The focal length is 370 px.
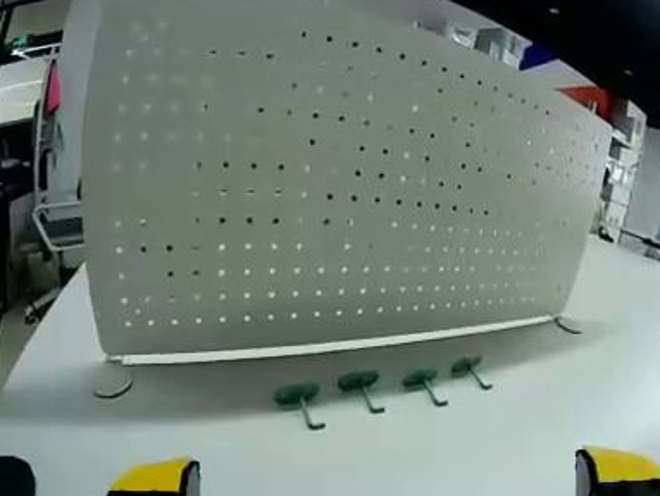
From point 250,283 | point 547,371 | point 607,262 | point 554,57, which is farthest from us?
point 554,57

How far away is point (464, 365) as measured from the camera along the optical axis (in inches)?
15.46

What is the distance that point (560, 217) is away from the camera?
483mm

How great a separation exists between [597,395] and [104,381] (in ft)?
1.915

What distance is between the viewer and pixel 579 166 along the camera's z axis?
1.518 feet

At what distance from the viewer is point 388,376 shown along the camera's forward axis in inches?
14.85

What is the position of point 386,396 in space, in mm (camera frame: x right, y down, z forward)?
(55, 150, 343)

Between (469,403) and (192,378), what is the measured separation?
0.292 meters

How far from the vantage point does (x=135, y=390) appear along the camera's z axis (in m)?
0.308

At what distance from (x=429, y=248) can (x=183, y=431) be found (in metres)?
0.328

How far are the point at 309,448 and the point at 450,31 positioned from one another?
9.399 ft

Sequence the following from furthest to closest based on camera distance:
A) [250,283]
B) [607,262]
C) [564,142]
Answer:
[607,262] → [564,142] → [250,283]

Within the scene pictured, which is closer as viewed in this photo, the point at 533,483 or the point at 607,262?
the point at 533,483

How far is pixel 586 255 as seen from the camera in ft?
3.826

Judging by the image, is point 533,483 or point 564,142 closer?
point 533,483

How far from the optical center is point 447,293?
0.452m

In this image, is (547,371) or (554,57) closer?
(547,371)

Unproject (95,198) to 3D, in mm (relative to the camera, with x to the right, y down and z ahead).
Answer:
(-218, -51, 285)

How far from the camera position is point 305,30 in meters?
0.297

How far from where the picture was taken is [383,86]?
1.110 ft

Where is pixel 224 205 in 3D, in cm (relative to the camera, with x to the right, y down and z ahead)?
(-9.8, -4.0, 33.0)

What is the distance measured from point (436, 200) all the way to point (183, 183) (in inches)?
10.59

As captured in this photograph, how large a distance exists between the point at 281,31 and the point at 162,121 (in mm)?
131
